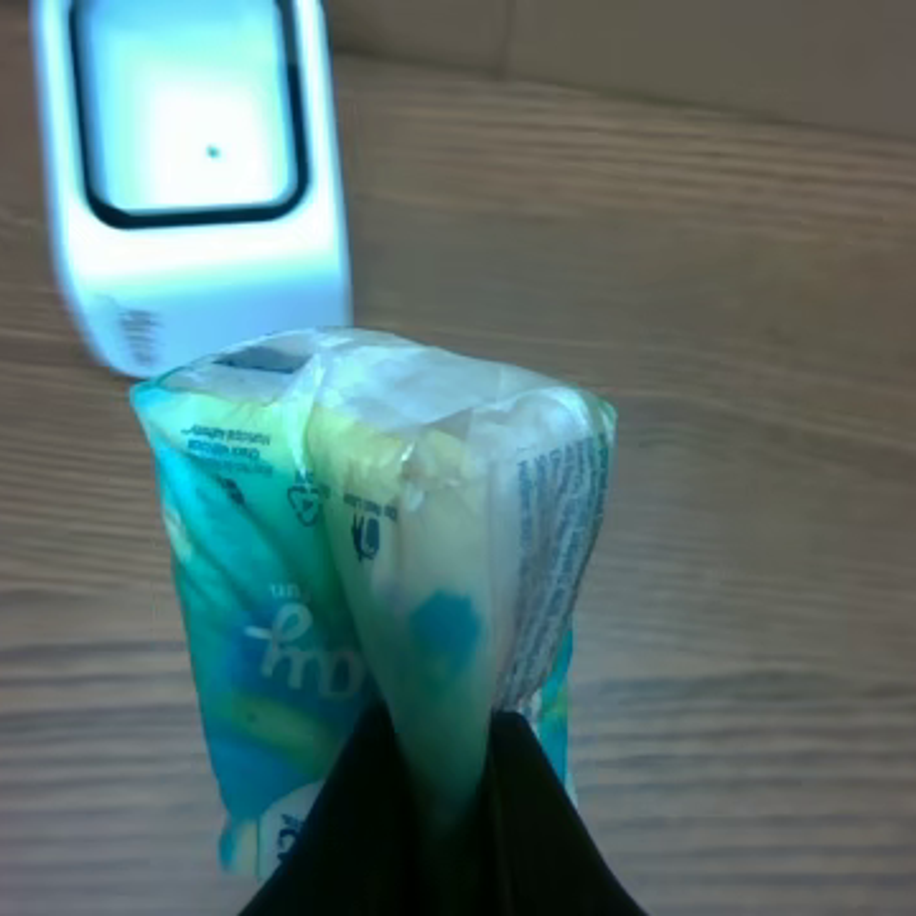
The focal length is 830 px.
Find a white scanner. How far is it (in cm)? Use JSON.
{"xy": [197, 212], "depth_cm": 25.9}
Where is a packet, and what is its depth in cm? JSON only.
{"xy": [410, 479], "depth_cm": 7.7}
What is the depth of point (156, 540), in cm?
28.5
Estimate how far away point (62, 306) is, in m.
0.312
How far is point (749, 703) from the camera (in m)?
0.287
